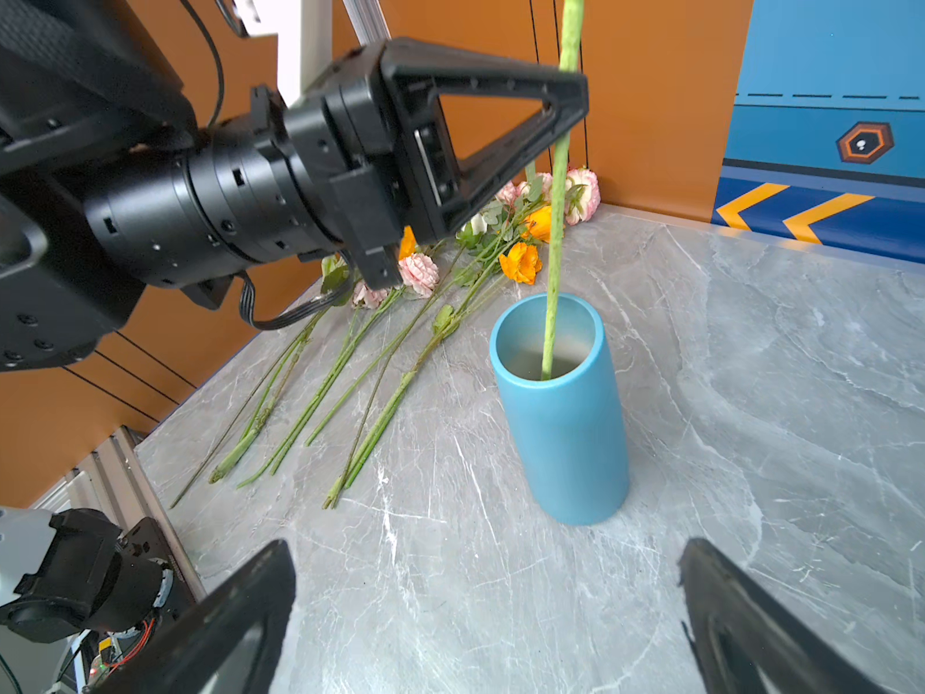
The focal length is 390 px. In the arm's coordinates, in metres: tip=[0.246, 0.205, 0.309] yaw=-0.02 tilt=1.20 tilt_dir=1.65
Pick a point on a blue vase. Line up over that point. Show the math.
Blue vase: pixel (564, 415)
Going straight down, the gripper lands at: (580, 656)
Offset right in the image: about 0.021 m, ignoring height (the point only appears left of the landing spot because of the viewpoint)
Offset up in the image: about 0.094 m
Image right, in the arm's axes = (cos(yaw), sin(yaw)) = (cos(-0.02), sin(-0.02)) = (1.000, -0.020)
Image up, in the arm's axes = (-sin(yaw), cos(yaw)) = (0.020, 1.000)
Move = offset right * image right + offset up * image up = 0.021 * (1.000, -0.020) + 0.094 * (0.020, 1.000) = (0.023, 0.094) m
Target = tip + move = (0.246, 0.205) + (0.023, 0.094) = (0.269, 0.299) m
Distance to move = sqrt(0.023^2 + 0.094^2) = 0.097 m
Lined up before the move (within 0.02 m)? 0.097 >= 0.02, so no
